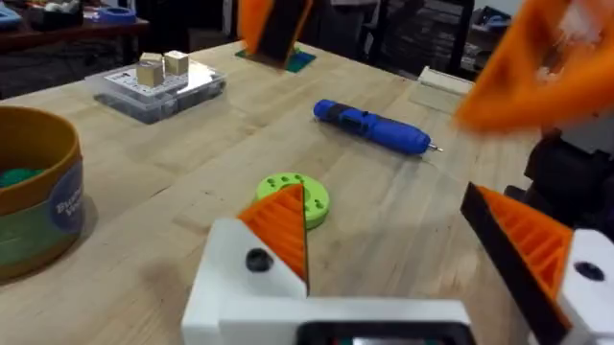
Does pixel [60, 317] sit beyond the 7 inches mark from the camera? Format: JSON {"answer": true}
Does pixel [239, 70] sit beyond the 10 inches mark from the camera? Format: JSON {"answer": true}
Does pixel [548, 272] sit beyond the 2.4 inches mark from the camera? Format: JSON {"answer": true}
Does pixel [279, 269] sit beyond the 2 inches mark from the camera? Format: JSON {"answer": true}
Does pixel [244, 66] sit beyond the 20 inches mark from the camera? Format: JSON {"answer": true}
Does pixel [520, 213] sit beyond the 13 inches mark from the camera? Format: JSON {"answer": false}
